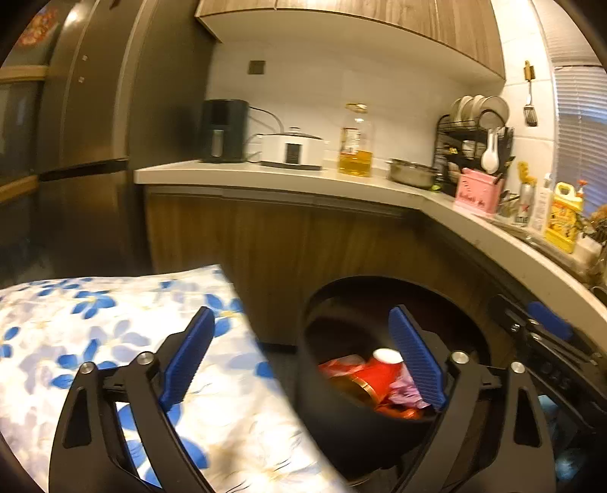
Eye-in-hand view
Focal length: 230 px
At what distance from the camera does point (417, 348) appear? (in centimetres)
~8.1cm

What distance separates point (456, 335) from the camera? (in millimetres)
~255mm

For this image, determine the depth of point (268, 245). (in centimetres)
~77.0cm

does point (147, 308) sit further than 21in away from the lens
no

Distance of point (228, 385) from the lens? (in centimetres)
~21.8cm

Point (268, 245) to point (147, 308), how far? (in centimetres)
~49.4cm

